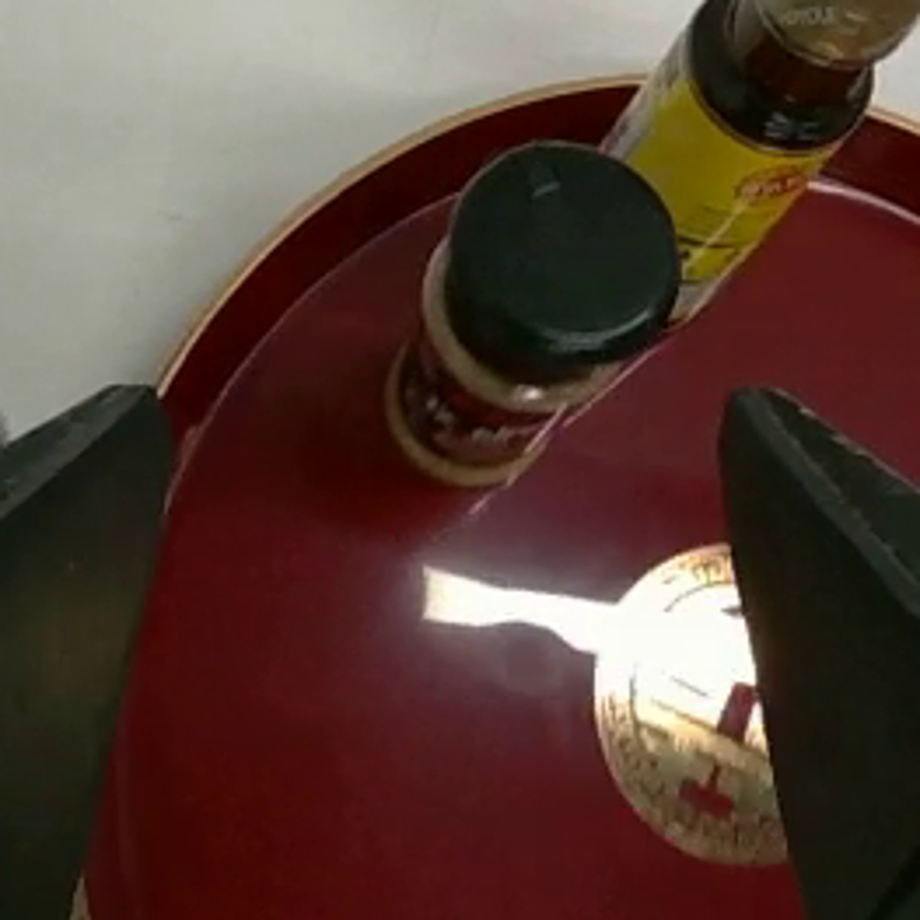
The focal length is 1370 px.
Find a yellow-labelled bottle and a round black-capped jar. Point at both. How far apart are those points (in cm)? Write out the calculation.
Yellow-labelled bottle: at (760, 89), depth ~ 24.4 cm
Round black-capped jar: at (550, 281), depth ~ 22.9 cm
Offset across the image ~ 5.1 cm
Depth offset = 24.4 - 22.9 = 1.5 cm
Total distance = sqrt(offset across the image**2 + depth offset**2) = sqrt(5.1**2 + 1.5**2) = 5.3 cm
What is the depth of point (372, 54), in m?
0.362
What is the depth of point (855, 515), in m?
0.101
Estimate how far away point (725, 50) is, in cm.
24.8
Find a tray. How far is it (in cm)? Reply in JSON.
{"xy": [442, 827], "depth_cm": 29.5}
